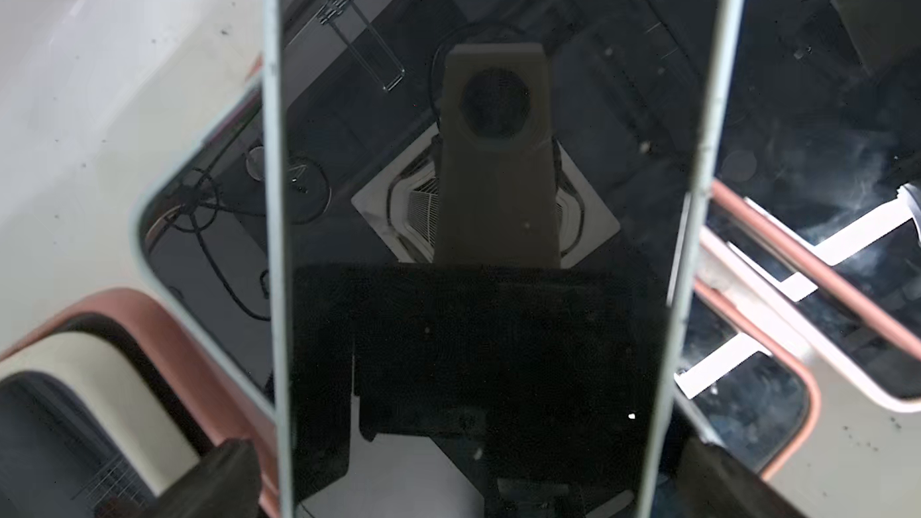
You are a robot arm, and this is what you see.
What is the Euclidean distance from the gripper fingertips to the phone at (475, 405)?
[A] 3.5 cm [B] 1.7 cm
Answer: B
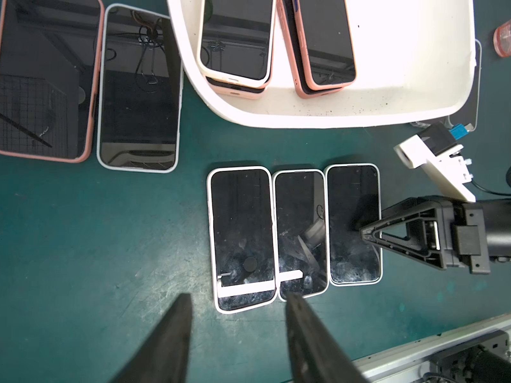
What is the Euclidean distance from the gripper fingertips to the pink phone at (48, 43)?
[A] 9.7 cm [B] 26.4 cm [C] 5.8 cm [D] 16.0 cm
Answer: B
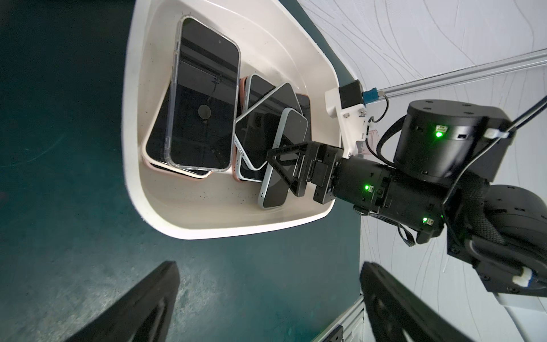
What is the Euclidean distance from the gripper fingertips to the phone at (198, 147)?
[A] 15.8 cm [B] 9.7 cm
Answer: A
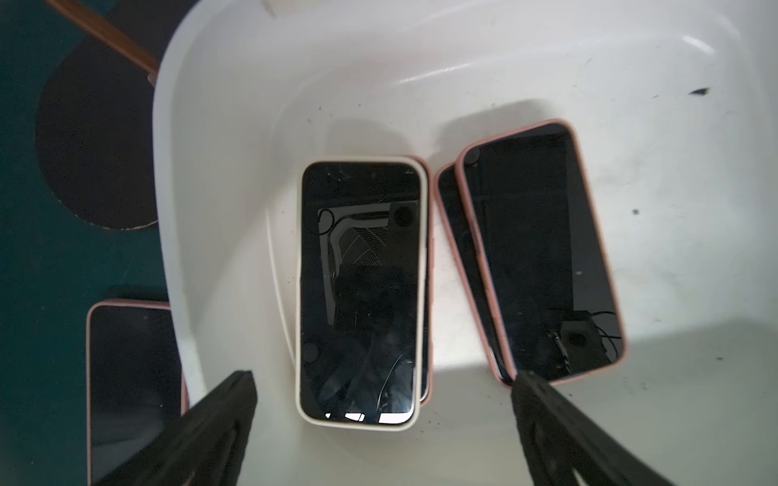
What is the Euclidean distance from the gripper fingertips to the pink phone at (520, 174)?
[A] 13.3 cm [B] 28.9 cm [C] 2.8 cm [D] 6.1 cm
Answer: A
